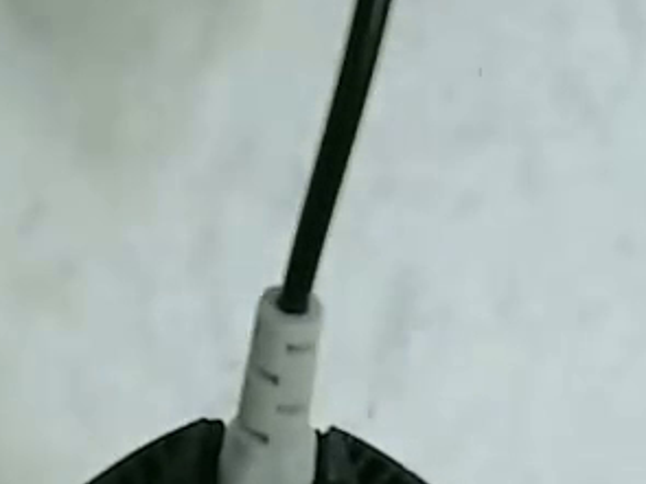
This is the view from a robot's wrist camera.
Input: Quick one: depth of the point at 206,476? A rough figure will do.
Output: 13 cm from the camera.
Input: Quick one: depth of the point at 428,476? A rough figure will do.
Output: 22 cm.
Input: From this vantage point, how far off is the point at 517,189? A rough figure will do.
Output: Depth: 21 cm.
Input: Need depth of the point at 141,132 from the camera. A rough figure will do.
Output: Maybe 20 cm.
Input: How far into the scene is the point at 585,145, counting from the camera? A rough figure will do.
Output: I'd estimate 21 cm.
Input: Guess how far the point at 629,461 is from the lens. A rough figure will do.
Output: Depth: 22 cm.
